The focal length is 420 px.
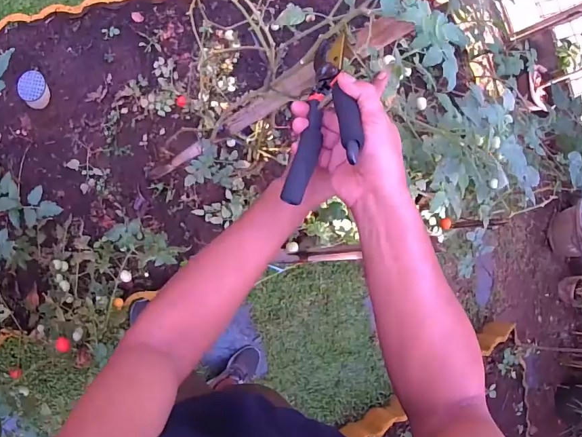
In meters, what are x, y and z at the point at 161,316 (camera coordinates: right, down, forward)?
(-0.123, 0.096, 0.379)

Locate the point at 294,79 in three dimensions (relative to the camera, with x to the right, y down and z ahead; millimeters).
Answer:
(5, -204, 589)

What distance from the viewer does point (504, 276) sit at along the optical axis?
2.25m

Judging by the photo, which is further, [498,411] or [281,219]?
[498,411]

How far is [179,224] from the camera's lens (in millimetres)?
1314

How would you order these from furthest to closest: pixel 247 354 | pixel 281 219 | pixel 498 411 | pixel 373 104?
pixel 498 411 > pixel 247 354 > pixel 281 219 > pixel 373 104

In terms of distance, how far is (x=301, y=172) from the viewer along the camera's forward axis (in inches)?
15.86

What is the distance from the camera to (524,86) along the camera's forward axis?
241.8cm

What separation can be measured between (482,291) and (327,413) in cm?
112.0

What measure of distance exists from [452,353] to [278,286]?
4.060ft

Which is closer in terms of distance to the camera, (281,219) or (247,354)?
(281,219)

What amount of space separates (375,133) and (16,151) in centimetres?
123.4

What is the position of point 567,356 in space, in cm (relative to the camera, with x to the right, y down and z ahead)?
(205.6, 111.8, 250.6)

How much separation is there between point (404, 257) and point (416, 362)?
0.11 meters

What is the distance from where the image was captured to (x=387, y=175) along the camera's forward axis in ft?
1.19

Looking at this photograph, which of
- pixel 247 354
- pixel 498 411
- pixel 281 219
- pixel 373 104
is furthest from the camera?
pixel 498 411

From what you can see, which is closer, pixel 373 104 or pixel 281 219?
pixel 373 104

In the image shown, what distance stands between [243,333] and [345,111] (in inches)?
50.47

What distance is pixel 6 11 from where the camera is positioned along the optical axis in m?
1.16

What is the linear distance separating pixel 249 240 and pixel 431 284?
0.619 feet

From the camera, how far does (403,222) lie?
1.200 feet

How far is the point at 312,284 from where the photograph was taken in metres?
1.67

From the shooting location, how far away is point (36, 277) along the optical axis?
113.8 cm
